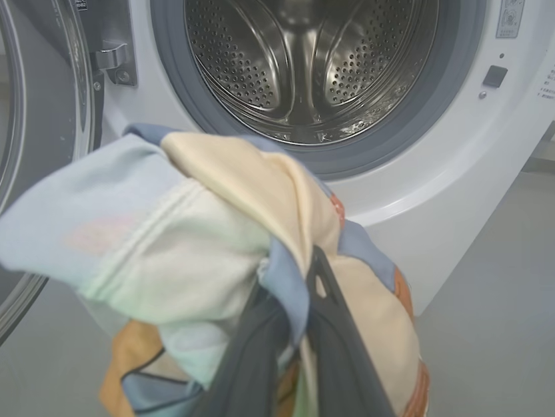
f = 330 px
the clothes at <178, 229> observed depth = 8.2 cm
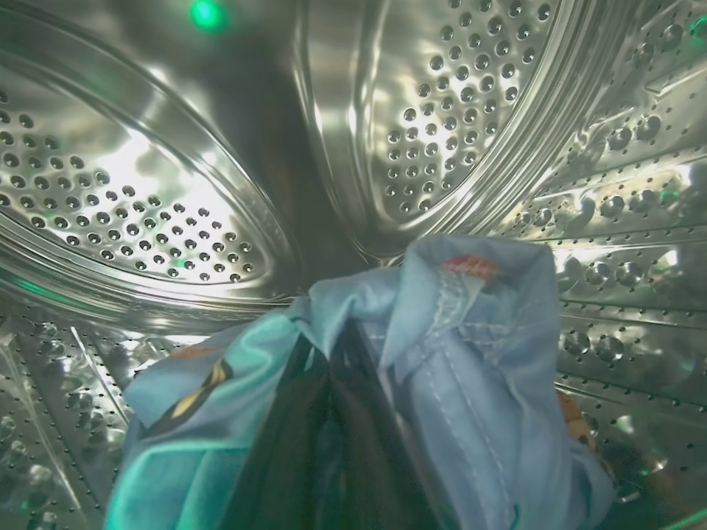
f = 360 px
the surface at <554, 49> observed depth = 25.5 cm
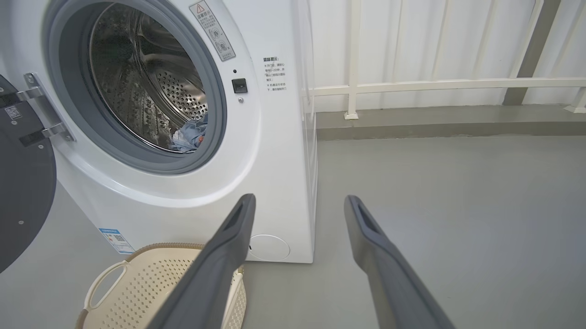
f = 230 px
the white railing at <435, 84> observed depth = 101.5 cm
